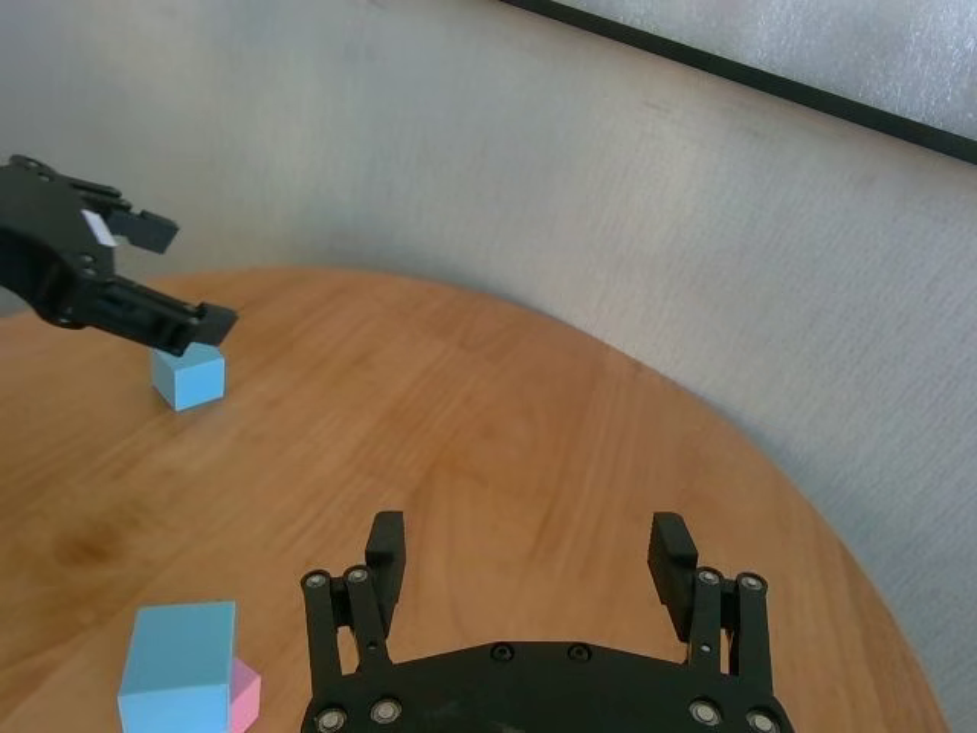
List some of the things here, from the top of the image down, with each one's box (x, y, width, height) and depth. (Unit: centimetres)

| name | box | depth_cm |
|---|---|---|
| blue cube | [153, 344, 73, 67] | 35.1 |
| blue cube | [118, 602, 117, 131] | 17.9 |
| pink cube | [231, 658, 30, 75] | 21.2 |

